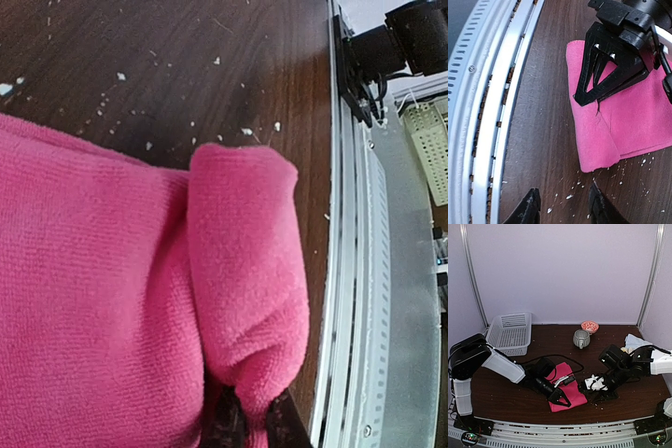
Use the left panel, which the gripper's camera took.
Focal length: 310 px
Prompt: Approach-axis distance from fingertips to the small roll at pixel (248, 271), please. Report lengths in cm. Answer in a sentence.
Response: Moving straight along its axis, the tool tip reaches the level of the small roll at pixel (248, 271) after 0.8 centimeters.

Prompt: Vertical offset of the small roll at pixel (248, 271) w.r.t. gripper axis, tool frame. Report lengths in cm. Answer in a sentence.
Response: The gripper's vertical error to the small roll at pixel (248, 271), expressed in its own frame, is 4.4 centimeters up.

Prompt: Which way, and how far, should the hand shift sideways to be centered on the small roll at pixel (248, 271), in cm? Answer in a sentence.
Response: Compared with the fingertips, the small roll at pixel (248, 271) sits off to the side by 0.2 centimeters left.

